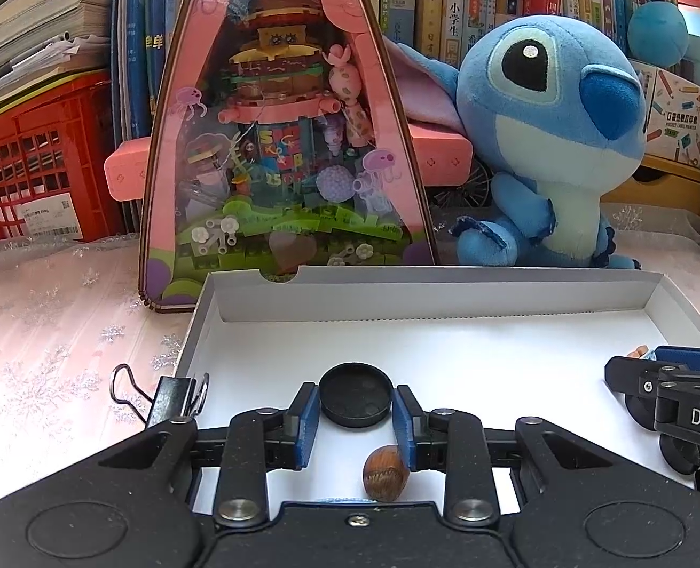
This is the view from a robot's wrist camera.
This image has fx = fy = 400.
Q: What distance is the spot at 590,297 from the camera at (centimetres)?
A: Roughly 22.8 cm from the viewpoint.
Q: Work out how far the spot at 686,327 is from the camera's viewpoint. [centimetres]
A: 19.6 cm or so.
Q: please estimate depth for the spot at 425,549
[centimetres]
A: I'd say 5.0 cm.
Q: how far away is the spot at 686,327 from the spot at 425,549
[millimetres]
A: About 261 mm.
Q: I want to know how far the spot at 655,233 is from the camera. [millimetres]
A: Estimated at 316 mm.
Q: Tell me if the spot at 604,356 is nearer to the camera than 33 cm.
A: Yes.
